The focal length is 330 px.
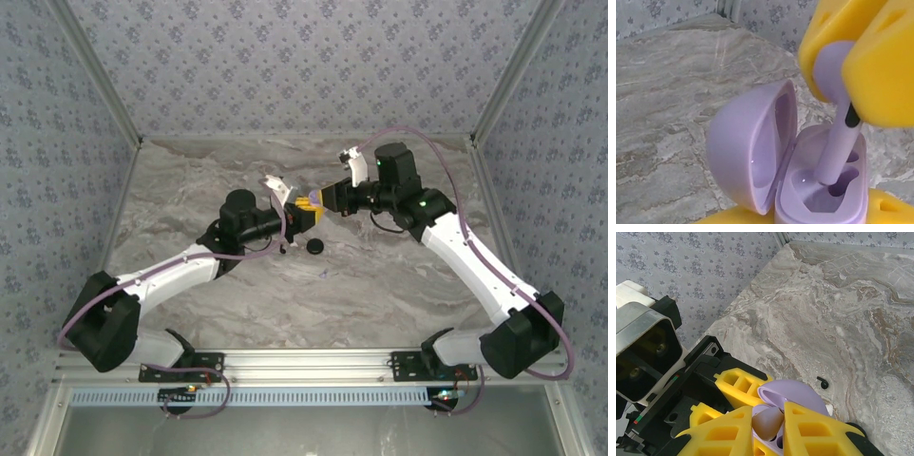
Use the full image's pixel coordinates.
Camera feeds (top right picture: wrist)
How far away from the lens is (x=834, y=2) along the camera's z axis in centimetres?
8.3

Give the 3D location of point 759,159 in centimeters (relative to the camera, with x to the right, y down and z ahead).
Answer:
(-0.1, 1.0, 7.4)

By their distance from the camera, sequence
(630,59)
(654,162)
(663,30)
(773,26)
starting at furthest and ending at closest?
(773,26) > (663,30) > (630,59) > (654,162)

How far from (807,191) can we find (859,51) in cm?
3.5

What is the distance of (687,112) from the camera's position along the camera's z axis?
0.492m

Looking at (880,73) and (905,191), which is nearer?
(880,73)

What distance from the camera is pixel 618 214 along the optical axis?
1.172 ft

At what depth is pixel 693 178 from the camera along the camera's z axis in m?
0.406

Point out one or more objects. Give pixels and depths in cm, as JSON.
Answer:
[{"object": "lid", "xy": [751, 148], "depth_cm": 6.5}, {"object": "case", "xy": [821, 223], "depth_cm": 6.4}, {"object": "lilac earbud", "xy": [834, 140], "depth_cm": 7.2}]

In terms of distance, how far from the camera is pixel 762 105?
7.5 centimetres

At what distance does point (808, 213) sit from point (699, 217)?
0.325m

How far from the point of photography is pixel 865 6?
0.078 metres

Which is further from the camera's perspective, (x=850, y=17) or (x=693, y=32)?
(x=693, y=32)

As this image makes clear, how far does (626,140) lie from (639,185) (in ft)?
0.237

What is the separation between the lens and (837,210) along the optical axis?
74mm

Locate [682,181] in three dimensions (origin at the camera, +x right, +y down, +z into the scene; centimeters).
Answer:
(-9.4, 7.9, 40.1)

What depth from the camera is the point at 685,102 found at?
0.508 m

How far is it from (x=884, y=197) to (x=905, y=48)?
0.137ft
